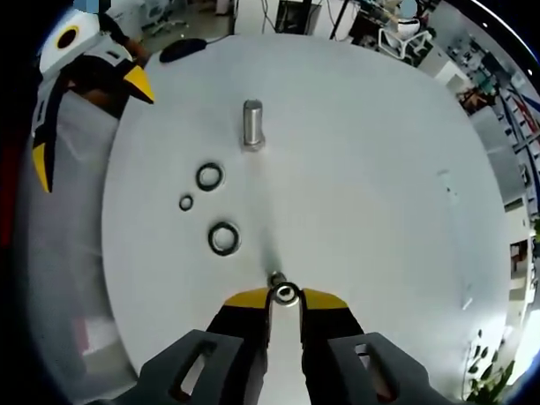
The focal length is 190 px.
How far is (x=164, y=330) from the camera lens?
149 mm

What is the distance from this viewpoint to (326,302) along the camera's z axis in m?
0.084

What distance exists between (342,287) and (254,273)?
98 millimetres

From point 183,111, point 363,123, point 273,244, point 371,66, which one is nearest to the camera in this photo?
point 273,244

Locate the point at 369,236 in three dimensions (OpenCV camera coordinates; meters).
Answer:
(0.118, 0.041, 0.199)

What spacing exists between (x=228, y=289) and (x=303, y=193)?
0.132 meters

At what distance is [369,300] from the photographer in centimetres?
17.6

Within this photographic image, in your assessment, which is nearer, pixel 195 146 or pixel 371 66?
pixel 195 146

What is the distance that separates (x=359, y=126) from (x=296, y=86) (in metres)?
0.121

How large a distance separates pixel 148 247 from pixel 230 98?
23.0cm

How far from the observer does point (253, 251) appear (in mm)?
185

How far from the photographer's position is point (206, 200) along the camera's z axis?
19.7cm

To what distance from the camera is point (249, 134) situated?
7.69 inches

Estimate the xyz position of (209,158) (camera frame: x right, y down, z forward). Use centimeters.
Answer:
(-7.3, -5.3, 21.2)

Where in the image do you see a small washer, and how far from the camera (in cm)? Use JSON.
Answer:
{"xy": [286, 296], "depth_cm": 11.6}

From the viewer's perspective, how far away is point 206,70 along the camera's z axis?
10.51 inches

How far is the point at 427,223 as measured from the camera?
8.37 inches
